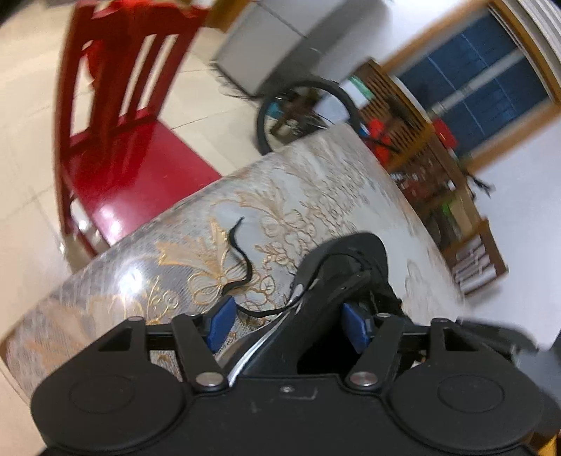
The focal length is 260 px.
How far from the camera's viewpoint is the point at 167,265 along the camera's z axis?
19.9cm

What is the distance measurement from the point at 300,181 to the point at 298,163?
0.04 meters

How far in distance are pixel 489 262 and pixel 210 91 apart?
2.10m

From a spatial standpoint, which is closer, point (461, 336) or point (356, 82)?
point (461, 336)

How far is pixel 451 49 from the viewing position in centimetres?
148.3

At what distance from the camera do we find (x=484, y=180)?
1817mm

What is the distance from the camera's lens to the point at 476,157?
1.83 m

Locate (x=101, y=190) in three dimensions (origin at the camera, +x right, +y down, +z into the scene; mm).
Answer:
(-433, -117, 492)

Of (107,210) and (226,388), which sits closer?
(226,388)

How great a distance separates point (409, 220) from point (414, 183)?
781mm

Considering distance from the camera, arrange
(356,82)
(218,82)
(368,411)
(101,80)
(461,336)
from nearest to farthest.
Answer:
(368,411), (461,336), (101,80), (356,82), (218,82)

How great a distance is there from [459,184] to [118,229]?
1.42m

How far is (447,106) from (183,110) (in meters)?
2.14

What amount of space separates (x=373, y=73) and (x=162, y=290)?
7.432 feet

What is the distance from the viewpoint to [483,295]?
4.164 feet

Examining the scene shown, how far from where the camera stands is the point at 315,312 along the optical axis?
139 millimetres

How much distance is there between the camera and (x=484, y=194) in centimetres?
188.3

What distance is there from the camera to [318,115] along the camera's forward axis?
1682 millimetres

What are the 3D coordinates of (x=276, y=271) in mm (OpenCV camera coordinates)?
(-11, 32, 273)

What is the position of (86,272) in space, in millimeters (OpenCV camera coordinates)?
(-148, 24, 150)

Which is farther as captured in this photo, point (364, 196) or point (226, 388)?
point (364, 196)

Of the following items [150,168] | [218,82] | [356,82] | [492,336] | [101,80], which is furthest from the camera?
[218,82]

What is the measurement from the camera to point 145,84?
527mm
